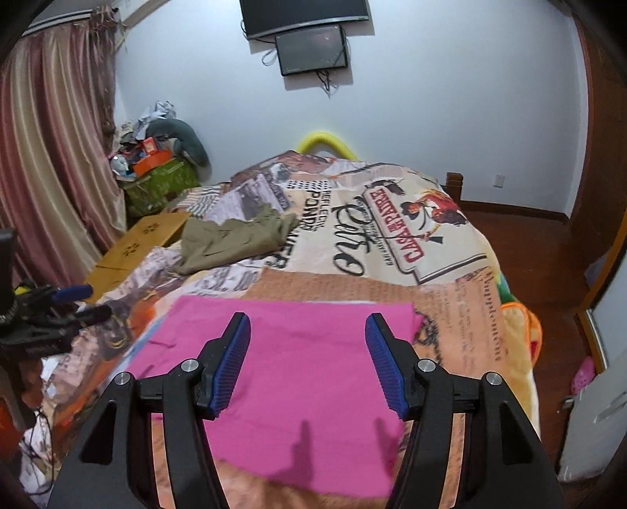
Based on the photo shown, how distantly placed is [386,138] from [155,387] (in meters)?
1.597

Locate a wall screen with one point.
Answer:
(310, 47)

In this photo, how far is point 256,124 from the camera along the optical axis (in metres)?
1.425

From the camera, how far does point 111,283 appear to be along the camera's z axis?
1.936 feet

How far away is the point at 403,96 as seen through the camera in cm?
111.3

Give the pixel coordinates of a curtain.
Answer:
(47, 168)

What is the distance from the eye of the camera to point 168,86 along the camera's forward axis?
1.273 metres

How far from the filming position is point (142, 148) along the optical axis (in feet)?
4.435

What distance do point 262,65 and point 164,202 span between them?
1122 millimetres

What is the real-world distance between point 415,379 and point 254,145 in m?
1.733

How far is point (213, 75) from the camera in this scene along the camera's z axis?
1210 mm

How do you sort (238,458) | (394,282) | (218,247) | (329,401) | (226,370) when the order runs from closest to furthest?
(226,370), (238,458), (329,401), (394,282), (218,247)

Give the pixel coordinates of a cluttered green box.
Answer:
(161,180)

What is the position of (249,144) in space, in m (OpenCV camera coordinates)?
(-0.399, -0.820, 1.526)

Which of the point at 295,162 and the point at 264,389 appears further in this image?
the point at 295,162

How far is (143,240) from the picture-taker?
0.768 meters

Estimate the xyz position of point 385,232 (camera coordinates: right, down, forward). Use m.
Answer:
(0.170, -0.061, 0.495)

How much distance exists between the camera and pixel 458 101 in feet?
3.340

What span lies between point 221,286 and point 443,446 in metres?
0.434

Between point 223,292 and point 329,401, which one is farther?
point 223,292
